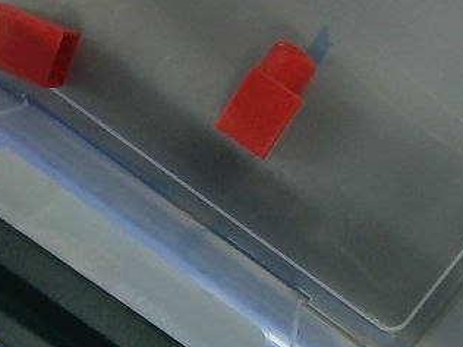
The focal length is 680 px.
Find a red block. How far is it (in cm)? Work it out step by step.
Location: (257, 116)
Endpoints: (239, 142), (300, 50)
Apparent size = sqrt((300 - 239)^2 + (142 - 50)^2) = 110 px
Physical size ≈ 5.6 cm
Distance = focal length * physical size / apparent size = 680 * 5.6 / 110 = 34.6 cm
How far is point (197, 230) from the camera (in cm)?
38.7
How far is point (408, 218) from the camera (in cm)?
39.1
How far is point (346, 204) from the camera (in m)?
0.389
